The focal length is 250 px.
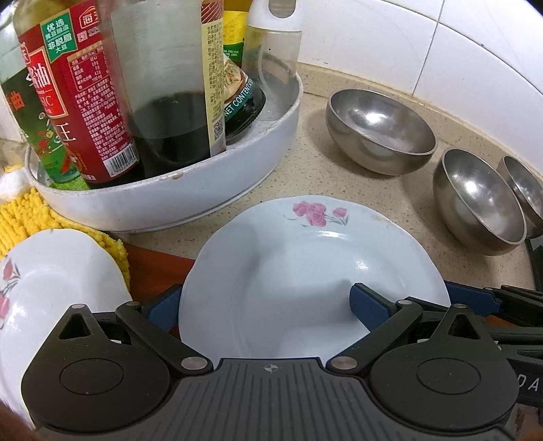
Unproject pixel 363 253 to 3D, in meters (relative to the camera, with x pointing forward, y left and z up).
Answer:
(0.167, -0.064, -0.017)

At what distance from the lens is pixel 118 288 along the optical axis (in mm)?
128

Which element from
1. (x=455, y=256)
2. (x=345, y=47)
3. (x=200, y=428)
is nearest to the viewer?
(x=200, y=428)

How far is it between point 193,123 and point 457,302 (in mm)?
210

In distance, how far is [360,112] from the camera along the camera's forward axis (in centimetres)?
24.3

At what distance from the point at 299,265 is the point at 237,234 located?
0.044 meters

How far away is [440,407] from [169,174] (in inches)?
6.23

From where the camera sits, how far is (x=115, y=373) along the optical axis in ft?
0.161

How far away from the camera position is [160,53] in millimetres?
94

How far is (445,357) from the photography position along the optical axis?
0.172 ft

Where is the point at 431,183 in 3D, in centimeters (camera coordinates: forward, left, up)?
(24.5, -18.2, 5.2)

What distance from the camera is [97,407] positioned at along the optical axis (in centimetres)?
3.6

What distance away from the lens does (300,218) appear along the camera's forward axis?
0.175 meters

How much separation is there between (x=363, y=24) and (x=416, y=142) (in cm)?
17.8

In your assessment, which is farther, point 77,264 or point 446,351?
point 77,264

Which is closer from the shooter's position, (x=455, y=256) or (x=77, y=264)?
(x=77, y=264)

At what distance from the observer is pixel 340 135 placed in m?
0.209

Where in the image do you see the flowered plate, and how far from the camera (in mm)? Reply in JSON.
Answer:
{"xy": [305, 271], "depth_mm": 159}
